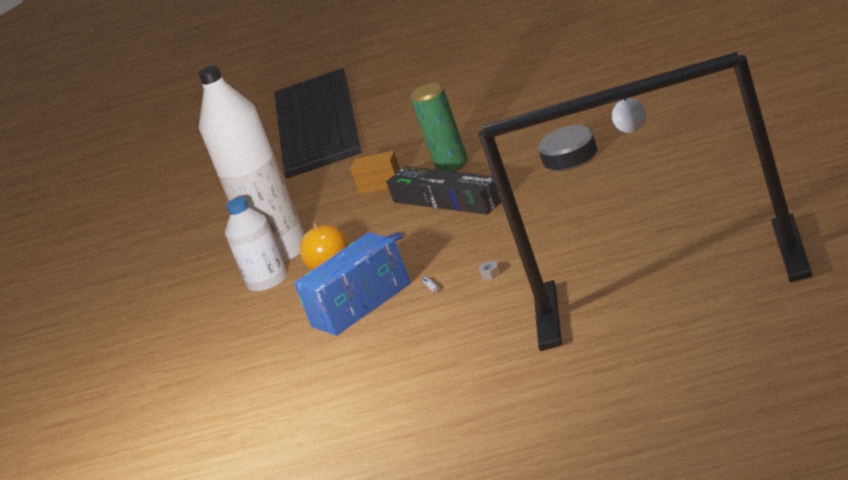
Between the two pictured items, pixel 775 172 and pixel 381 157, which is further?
pixel 381 157

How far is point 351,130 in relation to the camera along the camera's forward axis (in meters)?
3.58

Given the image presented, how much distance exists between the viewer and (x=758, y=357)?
8.607ft

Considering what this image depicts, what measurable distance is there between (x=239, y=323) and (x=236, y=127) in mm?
286

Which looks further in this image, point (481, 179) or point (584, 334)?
point (481, 179)

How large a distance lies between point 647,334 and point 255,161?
2.393 feet

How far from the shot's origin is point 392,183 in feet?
10.82

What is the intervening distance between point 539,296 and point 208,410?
0.48m

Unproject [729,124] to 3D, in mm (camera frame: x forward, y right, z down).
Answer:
(3193, 448, -169)

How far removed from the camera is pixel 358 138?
3.56m

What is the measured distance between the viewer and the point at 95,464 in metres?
2.91

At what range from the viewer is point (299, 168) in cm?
352.0

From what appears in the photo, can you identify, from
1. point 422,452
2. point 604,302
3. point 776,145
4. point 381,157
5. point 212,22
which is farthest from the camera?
point 212,22

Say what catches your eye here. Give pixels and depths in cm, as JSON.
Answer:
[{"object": "nut", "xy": [489, 270], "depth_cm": 300.4}]

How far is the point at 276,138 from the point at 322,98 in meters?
0.12

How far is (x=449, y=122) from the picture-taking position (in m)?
3.32

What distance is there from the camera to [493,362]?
9.224 feet

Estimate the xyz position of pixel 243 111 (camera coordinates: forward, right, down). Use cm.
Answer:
(317.3, -26.3, -18.7)
